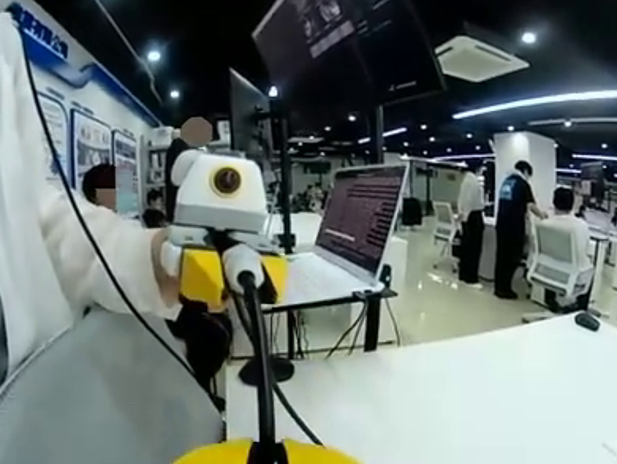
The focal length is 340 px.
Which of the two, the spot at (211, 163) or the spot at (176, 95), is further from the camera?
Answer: the spot at (176, 95)
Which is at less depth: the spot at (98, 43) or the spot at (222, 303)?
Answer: the spot at (222, 303)
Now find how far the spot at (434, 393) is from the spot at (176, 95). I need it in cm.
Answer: 537.6 cm
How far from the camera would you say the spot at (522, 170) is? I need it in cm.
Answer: 319.2 cm
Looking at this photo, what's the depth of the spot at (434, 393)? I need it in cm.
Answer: 50.9 cm
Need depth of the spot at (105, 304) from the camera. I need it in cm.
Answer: 31.4 cm
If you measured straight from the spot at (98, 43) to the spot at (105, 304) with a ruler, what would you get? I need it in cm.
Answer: 378.8 cm
